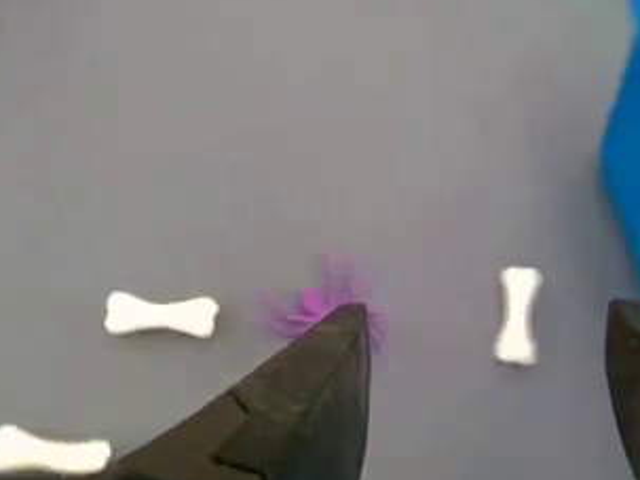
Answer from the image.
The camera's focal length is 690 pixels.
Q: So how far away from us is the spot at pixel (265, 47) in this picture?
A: Roughly 0.201 m.
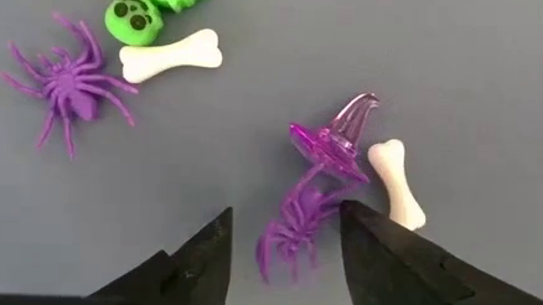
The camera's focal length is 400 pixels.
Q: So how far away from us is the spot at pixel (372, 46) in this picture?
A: Roughly 0.102 m.
